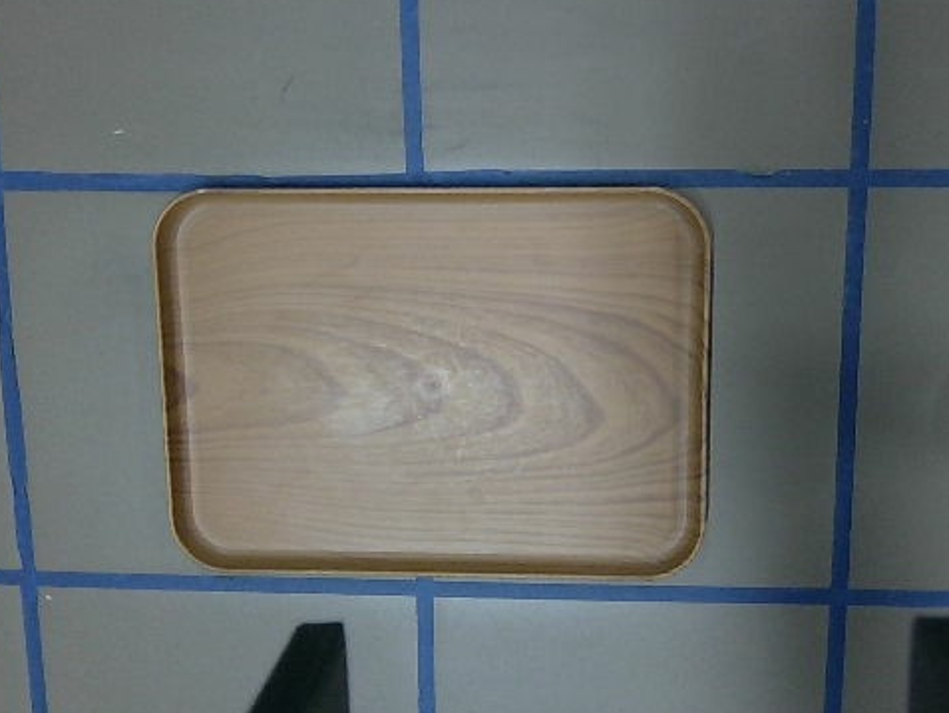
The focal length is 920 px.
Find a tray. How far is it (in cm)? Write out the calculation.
Pixel: (422, 381)
Endpoints: (164, 383), (705, 383)
Size in pixels = 705 - 164 = 541 px
True size ~ 31.3 cm
Depth = focal length * true size / size in pixels = 920 * 31.3 / 541 = 53.2 cm
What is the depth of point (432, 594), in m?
0.549
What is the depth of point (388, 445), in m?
0.535
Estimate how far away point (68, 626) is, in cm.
56.5
